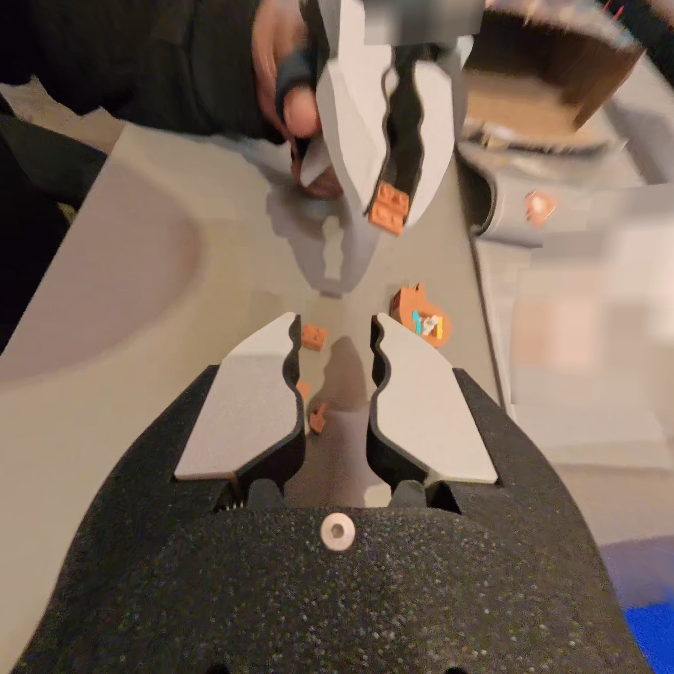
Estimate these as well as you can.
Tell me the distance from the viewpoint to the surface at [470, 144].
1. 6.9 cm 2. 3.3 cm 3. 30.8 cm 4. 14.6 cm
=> 3.
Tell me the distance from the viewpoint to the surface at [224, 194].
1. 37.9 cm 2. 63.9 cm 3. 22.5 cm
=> 3.
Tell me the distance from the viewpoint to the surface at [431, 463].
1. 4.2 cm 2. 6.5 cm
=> 2.
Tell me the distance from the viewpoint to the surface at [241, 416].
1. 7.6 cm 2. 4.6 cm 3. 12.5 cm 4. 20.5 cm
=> 1.
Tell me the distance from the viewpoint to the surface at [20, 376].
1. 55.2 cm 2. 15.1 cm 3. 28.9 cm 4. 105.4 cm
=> 2.
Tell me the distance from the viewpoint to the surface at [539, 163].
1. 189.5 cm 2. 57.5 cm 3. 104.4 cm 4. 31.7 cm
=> 4.
